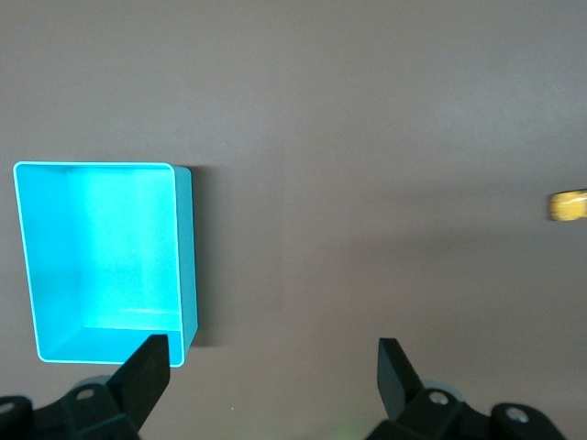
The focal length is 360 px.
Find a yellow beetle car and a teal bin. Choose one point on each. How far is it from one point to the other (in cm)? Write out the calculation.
Yellow beetle car: at (569, 204), depth ≈ 58.3 cm
Teal bin: at (183, 257), depth ≈ 57.1 cm
Gap in the image plane ≈ 63.8 cm
Depth gap = 58.3 - 57.1 = 1.2 cm
Distance = sqrt(gap in the image plane^2 + depth gap^2) = sqrt(63.8^2 + 1.2^2) = 63.8 cm
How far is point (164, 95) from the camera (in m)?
0.584
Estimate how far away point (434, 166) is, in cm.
58.7
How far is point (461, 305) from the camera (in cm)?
62.9
